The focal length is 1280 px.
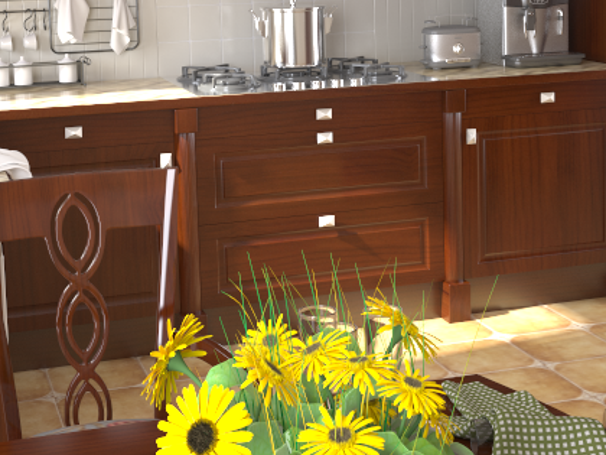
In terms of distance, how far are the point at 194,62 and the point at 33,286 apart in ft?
3.44

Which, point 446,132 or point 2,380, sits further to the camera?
point 446,132

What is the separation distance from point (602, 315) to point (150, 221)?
2636 mm

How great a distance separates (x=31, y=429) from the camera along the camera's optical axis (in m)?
3.52

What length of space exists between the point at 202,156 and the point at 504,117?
104 cm

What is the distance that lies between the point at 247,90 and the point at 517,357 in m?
1.17

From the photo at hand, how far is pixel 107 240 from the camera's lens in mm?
3939

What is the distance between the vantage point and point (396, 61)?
4.72 metres

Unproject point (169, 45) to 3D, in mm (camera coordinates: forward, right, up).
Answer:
(4450, -470, 638)

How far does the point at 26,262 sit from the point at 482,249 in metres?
1.51

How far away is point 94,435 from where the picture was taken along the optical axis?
1.47 meters

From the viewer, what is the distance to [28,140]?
3800 mm

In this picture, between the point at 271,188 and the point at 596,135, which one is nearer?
the point at 271,188

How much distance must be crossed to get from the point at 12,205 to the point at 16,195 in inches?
0.7

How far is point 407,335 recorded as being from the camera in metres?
1.12

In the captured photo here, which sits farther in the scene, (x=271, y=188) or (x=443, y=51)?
(x=443, y=51)

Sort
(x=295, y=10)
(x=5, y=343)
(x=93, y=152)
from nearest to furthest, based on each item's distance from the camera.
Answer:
(x=5, y=343) → (x=93, y=152) → (x=295, y=10)

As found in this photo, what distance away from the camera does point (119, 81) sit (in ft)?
14.3

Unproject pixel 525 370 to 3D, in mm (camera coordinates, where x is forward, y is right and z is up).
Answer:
(3850, 658, -416)

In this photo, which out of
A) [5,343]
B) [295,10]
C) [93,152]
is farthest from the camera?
[295,10]

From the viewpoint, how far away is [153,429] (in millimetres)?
1478

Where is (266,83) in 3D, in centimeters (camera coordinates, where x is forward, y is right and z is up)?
(418, -12, 47)

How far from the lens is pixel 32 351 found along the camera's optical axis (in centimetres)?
396
